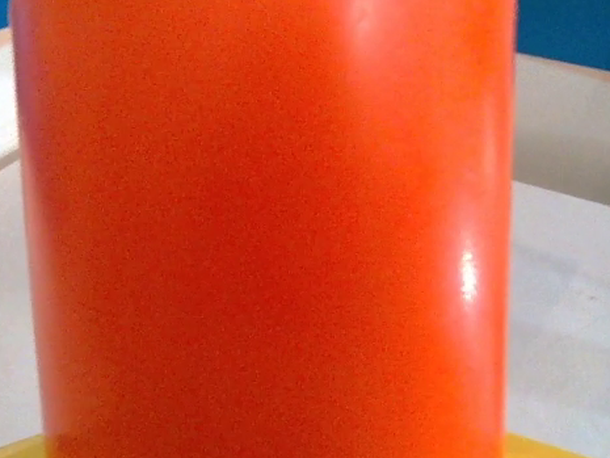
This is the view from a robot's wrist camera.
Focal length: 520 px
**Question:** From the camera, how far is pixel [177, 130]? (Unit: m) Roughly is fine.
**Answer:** 0.05m

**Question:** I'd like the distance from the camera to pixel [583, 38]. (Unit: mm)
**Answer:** 589mm

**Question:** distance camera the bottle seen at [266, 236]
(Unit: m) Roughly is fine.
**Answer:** 0.05m

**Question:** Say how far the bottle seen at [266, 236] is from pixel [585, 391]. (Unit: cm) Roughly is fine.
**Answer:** 42cm

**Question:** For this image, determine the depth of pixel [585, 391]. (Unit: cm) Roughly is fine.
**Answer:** 39cm

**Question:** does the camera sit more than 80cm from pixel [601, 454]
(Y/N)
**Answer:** N

